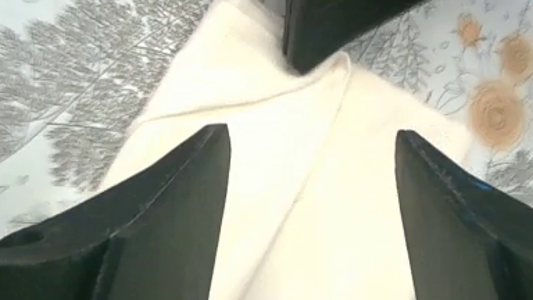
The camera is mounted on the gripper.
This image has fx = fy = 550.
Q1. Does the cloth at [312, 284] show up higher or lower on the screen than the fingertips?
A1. Lower.

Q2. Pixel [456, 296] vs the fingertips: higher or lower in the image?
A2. Lower.

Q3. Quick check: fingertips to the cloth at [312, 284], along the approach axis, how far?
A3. 0.4 in.

